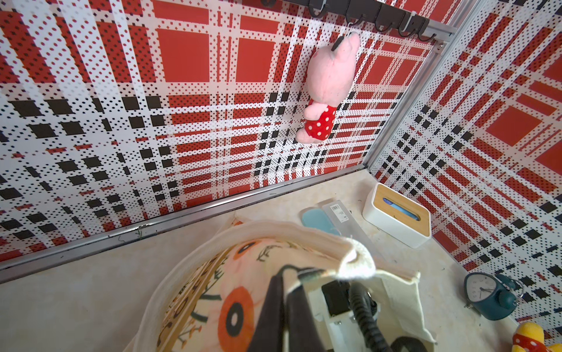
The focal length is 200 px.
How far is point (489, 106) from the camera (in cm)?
53.2
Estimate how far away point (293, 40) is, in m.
0.369
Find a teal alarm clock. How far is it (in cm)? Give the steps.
Pixel: (490, 292)
Endpoints: (480, 312), (500, 274)
Apparent size = √((500 - 480)² + (312 - 274)²) = 43 px
Actual size ≈ 10.5 cm
Distance from the camera = focal length · actual size / apparent size = 200 · 10.5 / 43 = 48.8 cm
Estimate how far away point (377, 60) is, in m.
0.510
